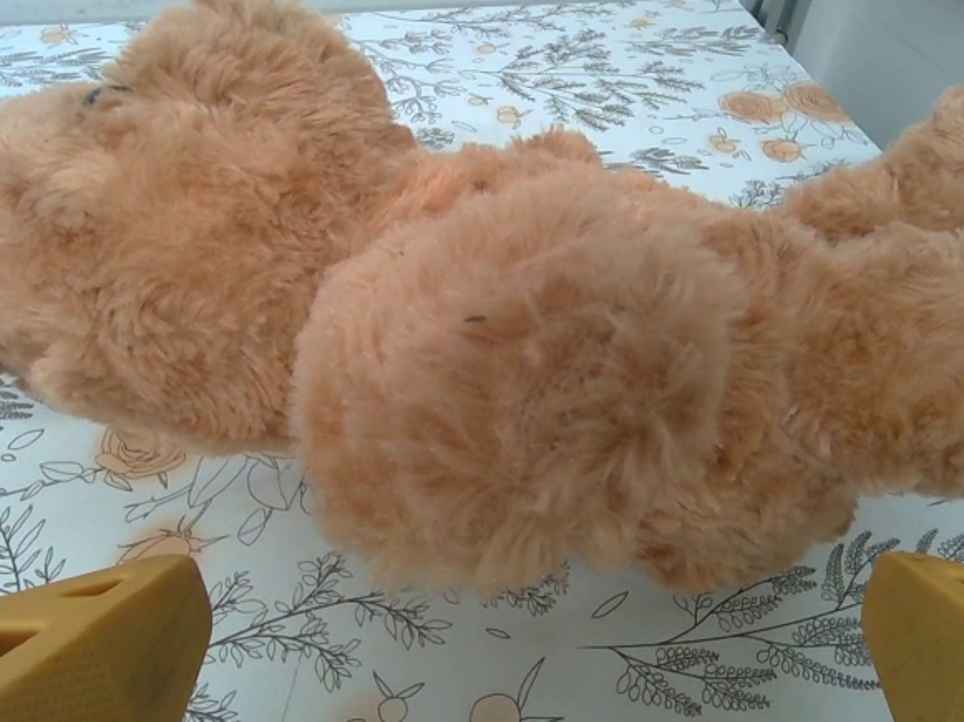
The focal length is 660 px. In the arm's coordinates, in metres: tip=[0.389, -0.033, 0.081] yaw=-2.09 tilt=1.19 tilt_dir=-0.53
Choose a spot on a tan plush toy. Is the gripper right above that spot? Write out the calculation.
Tan plush toy: pixel (498, 317)
Going straight down, the gripper lands at: (536, 589)
Error right in the picture ≈ -0.005 m
Error up in the picture ≈ 0.004 m
Picture right, in the arm's axes = (cos(yaw), sin(yaw)) = (cos(-2.09), sin(-2.09)) = (-0.496, -0.868)
Picture up, in the arm's axes = (-sin(yaw), cos(yaw)) = (0.868, -0.496)
Move = error right × picture right + error up × picture up = -0.005 × (-0.496, -0.868) + 0.004 × (0.868, -0.496) = (0.006, 0.002) m
Target = tip + move = (0.389, -0.033) + (0.006, 0.002) = (0.395, -0.031) m
Distance to move = √(0.006² + 0.002²) = 0.006 m
Lined up (within 0.02 m)? 0.006 < 0.02, so yes
